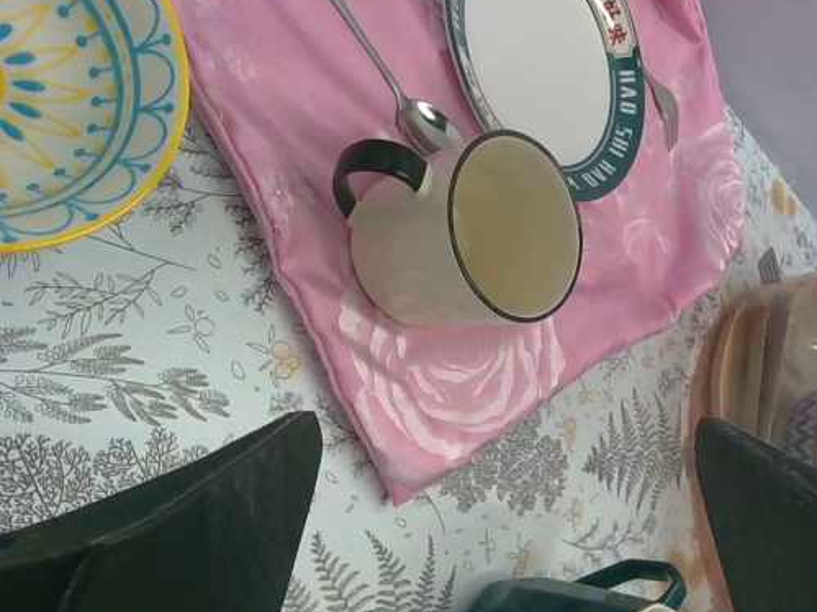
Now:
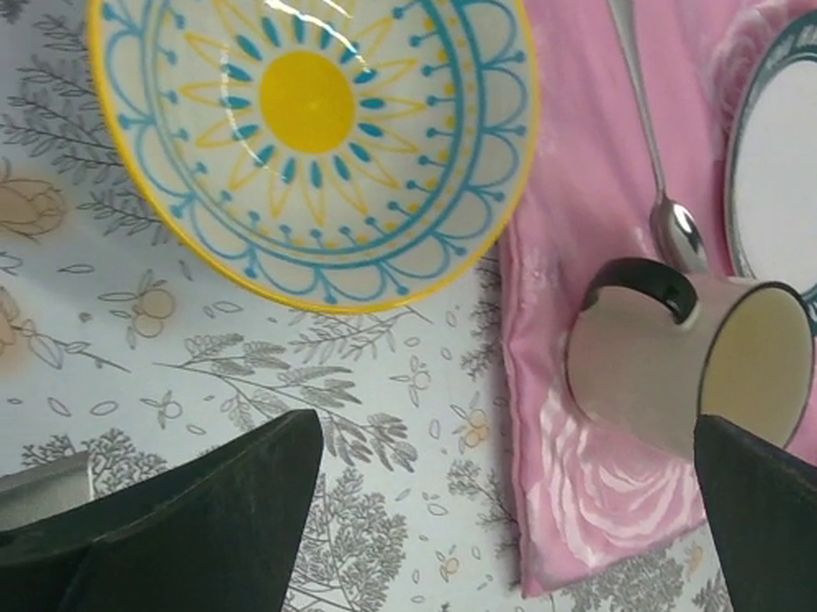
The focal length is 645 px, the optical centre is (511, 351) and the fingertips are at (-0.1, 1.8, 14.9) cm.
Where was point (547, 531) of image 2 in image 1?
[388, 433]
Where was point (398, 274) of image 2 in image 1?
[87, 204]
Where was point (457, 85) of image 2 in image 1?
[96, 17]
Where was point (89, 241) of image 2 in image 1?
out of view
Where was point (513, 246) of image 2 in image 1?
[243, 171]
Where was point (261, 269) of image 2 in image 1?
out of view
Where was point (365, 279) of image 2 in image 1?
[52, 216]
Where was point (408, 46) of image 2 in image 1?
out of view
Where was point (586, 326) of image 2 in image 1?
[358, 233]
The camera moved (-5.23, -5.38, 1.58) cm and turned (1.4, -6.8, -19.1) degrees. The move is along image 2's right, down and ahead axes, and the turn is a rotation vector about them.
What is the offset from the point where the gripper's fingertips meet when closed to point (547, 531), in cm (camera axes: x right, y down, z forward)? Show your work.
Same point in image 1: (388, 433)
Lens distortion: small
Without the rotation = (388, 433) rotated by (-1.4, 6.8, 19.1) degrees = (442, 416)
Shift in y = 416 - 531 = -115 px
Pixels from centre = 416 - 351 = 65 px
Depth = (focal length * move down - pixels from centre * move ahead) / shift = (645 * (-5.38) - 65 * 1.58) / (-115) = (-3470.1 - 102.7) / (-115) = -3572.8 / (-115) = 31.1 cm
Right of the camera = (x - centre x) * depth / focal length = (547 - 511) * 31.1 / 645 = 1.7 cm
Down from the camera = (y - centre y) * depth / focal length = (531 - 351) * 31.1 / 645 = 8.7 cm
Offset = (right, down, depth) - fingertips = (1.7, 8.7, 31.1) - (-0.1, 1.8, 14.9) = (1.8, 6.9, 16.2) cm
If I closed now, would that point be between the fingertips? no
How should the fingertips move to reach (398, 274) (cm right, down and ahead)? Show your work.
Same point in image 1: (87, 204)
Lens distortion: small
Without the rotation = (87, 204) rotated by (-1.4, 6.8, 19.1) degrees = (253, 119)
Shift in y = 119 - 274 = -155 px
Pixels from centre = 119 - 351 = -232 px
Depth = (focal length * move down - pixels from centre * move ahead) / shift = (645 * (-5.38) - (-232) * 1.58) / (-155) = (-3470.1 - (-366.56)) / (-155) = -3103.54 / (-155) = 20.0 cm
Right of the camera = (x - centre x) * depth / focal length = (398 - 511) * 20.0 / 645 = -3.5 cm
Down from the camera = (y - centre y) * depth / focal length = (274 - 351) * 20.0 / 645 = -2.4 cm
Offset = (right, down, depth) - fingertips = (-3.5, -2.4, 20.0) - (-0.1, 1.8, 14.9) = (-3.4, -4.2, 5.1) cm
If I closed now, would that point be between the fingertips? no
